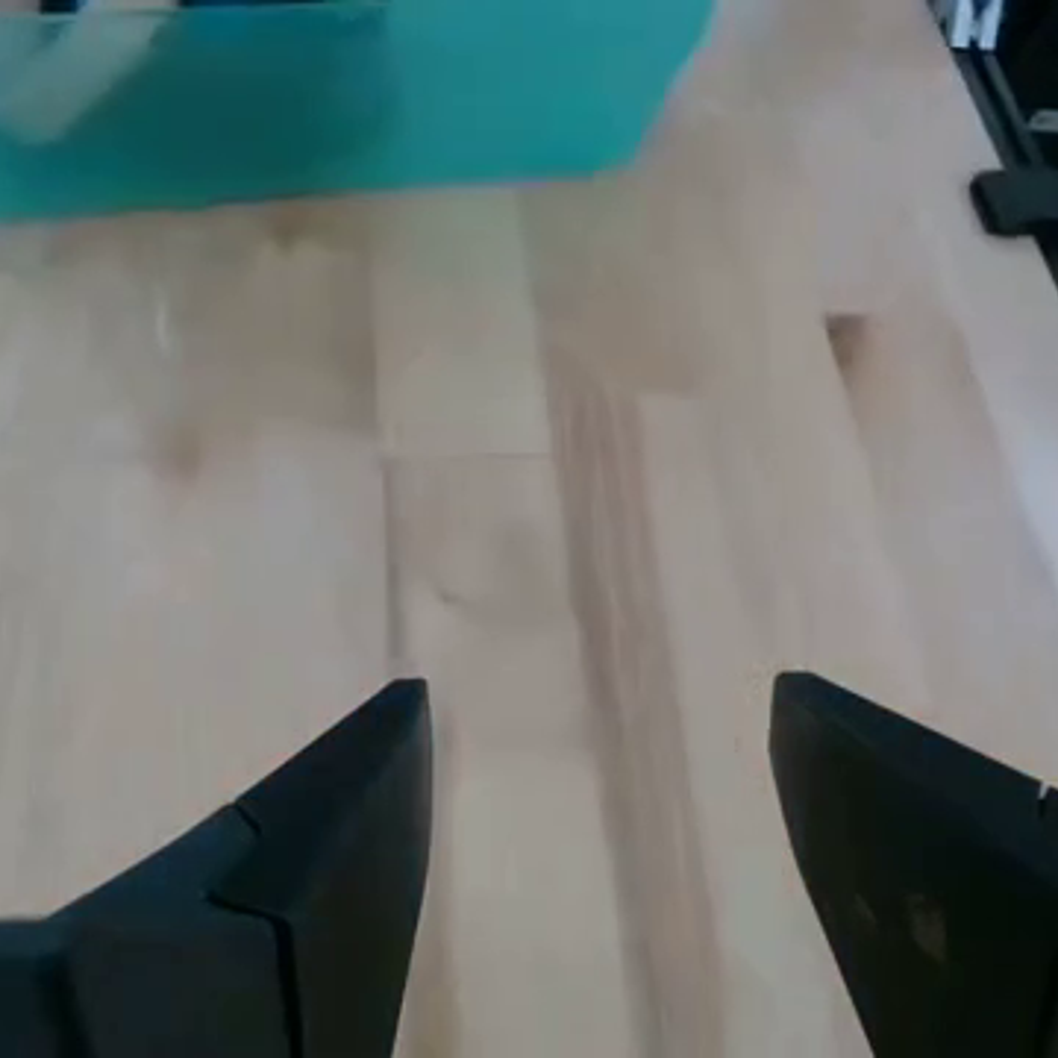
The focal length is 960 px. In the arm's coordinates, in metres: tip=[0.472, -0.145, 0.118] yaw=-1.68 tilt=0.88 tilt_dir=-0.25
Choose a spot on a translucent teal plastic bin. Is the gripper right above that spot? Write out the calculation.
Translucent teal plastic bin: pixel (404, 92)
Spot straight below the gripper: (467, 887)
Offset right in the image ≈ -0.028 m
Offset up in the image ≈ 0.207 m
Image right, in the arm's axes = (cos(yaw), sin(yaw)) = (cos(-1.68), sin(-1.68)) = (-0.109, -0.994)
Image up, in the arm's axes = (-sin(yaw), cos(yaw)) = (0.994, -0.109)
Move = offset right × image right + offset up × image up = -0.028 × (-0.109, -0.994) + 0.207 × (0.994, -0.109) = (0.209, 0.005) m
New position = tip + move = (0.472, -0.145) + (0.209, 0.005) = (0.681, -0.140) m
Length of the move = √(0.209² + 0.005²) = 0.209 m
Lined up (within 0.02 m)? 0.209 ≥ 0.02, so no
